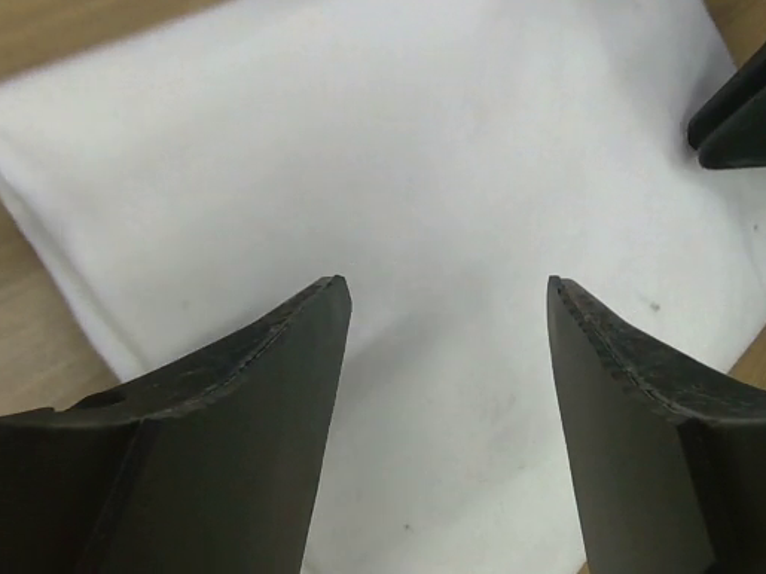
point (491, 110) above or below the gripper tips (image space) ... above
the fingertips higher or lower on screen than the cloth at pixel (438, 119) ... lower
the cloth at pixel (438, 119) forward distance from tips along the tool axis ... 0.082 metres
